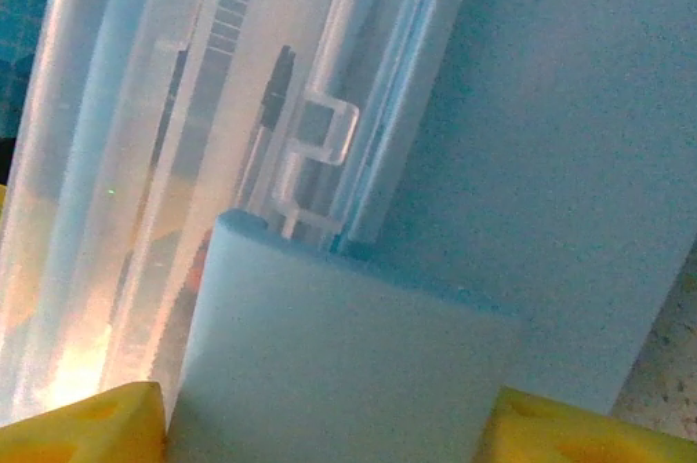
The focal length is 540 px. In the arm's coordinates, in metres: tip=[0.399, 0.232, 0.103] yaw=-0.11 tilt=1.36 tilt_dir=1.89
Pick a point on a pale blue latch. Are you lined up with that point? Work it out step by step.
Pale blue latch: pixel (345, 386)
Where the gripper would land if lowered straight down: (313, 412)
Error right in the picture ≈ 0.018 m
Error up in the picture ≈ -0.001 m
Picture right, in the arm's axes = (cos(yaw), sin(yaw)) = (cos(-0.11), sin(-0.11)) = (0.994, -0.110)
Picture up, in the arm's axes = (-sin(yaw), cos(yaw)) = (0.110, 0.994)
Move = error right × picture right + error up × picture up = 0.018 × (0.994, -0.110) + (-0.001) × (0.110, 0.994) = (0.018, -0.003) m
Goal = tip + move = (0.399, 0.232) + (0.018, -0.003) = (0.417, 0.229) m
Distance to move = √(0.018² + (-0.003)²) = 0.018 m
Lined up (within 0.02 m)? 0.018 < 0.02, so yes
